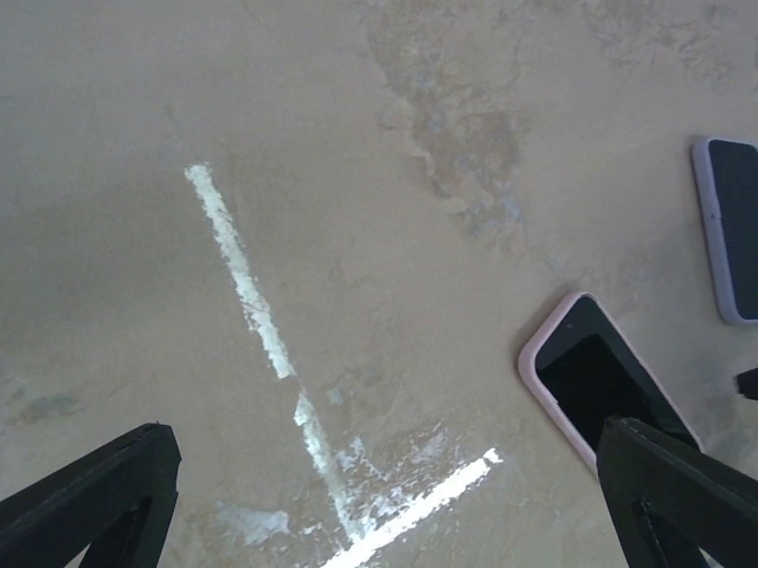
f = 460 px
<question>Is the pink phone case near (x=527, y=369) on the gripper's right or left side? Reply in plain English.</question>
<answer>In this image, the pink phone case near (x=527, y=369) sits on the gripper's right.</answer>
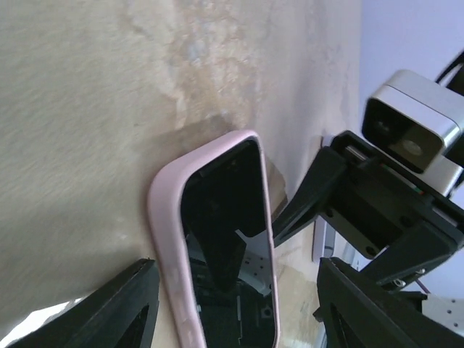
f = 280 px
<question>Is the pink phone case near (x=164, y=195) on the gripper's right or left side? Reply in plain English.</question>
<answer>In this image, the pink phone case near (x=164, y=195) sits on the gripper's left.</answer>
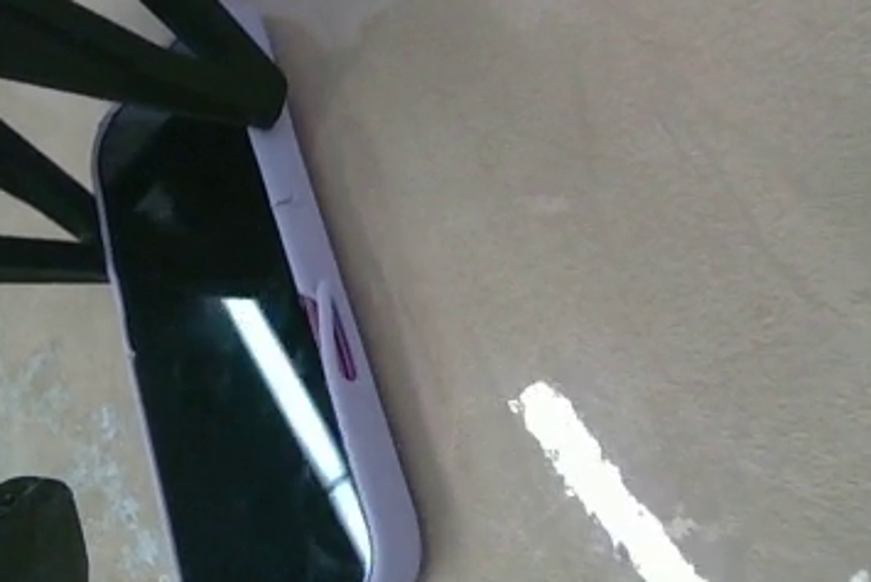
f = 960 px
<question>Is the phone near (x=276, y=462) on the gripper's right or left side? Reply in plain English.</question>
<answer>In this image, the phone near (x=276, y=462) sits on the gripper's left.</answer>
